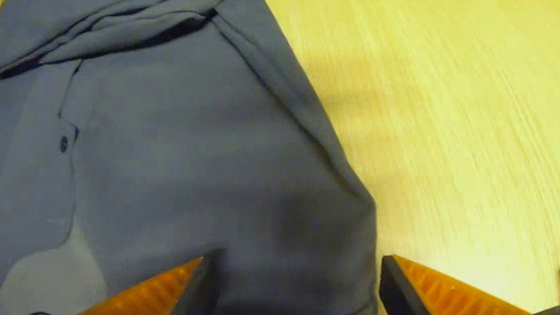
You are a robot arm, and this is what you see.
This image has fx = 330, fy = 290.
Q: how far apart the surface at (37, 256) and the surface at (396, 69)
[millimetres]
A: 330 mm
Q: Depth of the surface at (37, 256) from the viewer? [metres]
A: 0.196 m
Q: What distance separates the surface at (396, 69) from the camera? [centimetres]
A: 22.4 cm
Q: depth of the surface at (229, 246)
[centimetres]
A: 18.5 cm
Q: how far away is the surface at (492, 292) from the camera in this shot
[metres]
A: 0.152 m
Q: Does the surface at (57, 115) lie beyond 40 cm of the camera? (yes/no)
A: no
